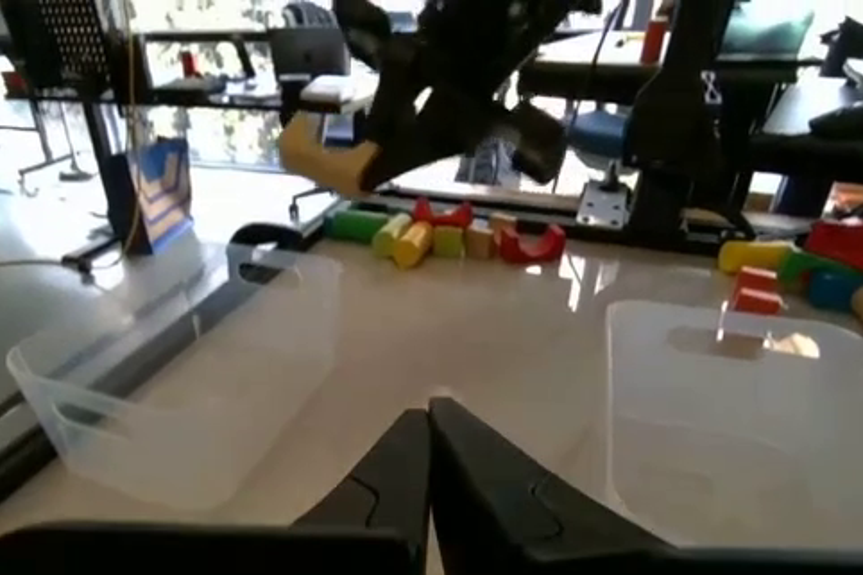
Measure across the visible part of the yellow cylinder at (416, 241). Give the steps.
True span ≈ 5.5 cm
Edges: (398, 264), (429, 226)
Span in the image = √((429 - 398)² + (264 - 226)²) = 49 px
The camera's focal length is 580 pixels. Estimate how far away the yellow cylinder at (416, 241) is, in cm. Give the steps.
Distance = focal length × true span / span in the image = 580 × 5.5 / 49 = 65.1 cm
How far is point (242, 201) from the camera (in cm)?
321.1
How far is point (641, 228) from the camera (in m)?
0.638
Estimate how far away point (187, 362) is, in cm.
45.8
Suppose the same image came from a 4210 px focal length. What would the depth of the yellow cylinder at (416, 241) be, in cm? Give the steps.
Distance = focal length × true span / span in the image = 4210 × 5.5 / 49 = 472.6 cm
